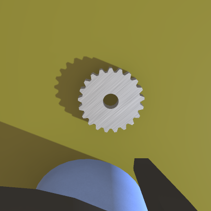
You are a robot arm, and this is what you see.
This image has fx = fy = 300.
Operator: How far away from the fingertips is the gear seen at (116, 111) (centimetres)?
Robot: 8.2 cm in a straight line.
